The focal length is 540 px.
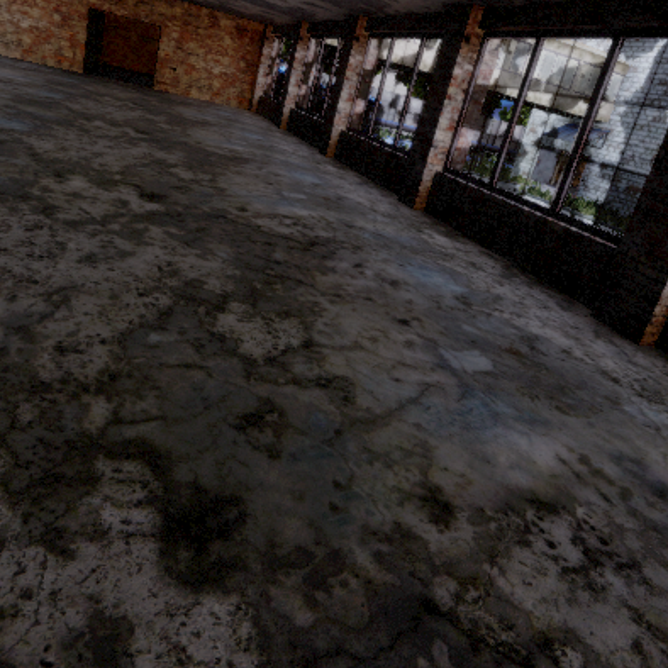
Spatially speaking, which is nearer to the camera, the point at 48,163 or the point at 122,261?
the point at 122,261

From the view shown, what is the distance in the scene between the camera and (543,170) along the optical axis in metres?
32.0

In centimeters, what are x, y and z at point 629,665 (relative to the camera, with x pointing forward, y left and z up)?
(199, -97, -107)

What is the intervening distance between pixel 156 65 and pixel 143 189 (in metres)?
15.6

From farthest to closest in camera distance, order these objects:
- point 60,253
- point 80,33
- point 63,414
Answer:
point 80,33, point 60,253, point 63,414

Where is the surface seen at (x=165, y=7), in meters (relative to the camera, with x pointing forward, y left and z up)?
(17.57, 5.98, 11.55)

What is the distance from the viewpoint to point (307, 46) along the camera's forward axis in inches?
595

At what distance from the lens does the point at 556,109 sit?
2720 cm

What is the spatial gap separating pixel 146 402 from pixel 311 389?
2.85 ft

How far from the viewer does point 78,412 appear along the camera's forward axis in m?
2.38

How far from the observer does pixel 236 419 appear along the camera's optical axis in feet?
8.57

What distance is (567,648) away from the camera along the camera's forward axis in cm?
199

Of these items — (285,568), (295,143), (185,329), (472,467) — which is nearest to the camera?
(285,568)

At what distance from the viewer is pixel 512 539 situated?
93.7 inches

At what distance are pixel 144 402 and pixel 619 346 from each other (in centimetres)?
418

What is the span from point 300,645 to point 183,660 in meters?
0.34

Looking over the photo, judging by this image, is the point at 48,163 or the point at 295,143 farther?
the point at 295,143

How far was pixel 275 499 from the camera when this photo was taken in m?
2.23

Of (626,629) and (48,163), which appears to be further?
(48,163)

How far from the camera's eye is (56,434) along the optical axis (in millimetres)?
2231

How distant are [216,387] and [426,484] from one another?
1109 millimetres

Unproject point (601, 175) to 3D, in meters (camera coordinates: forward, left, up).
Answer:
(28.65, -14.46, 8.69)

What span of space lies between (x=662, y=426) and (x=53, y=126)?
337 inches
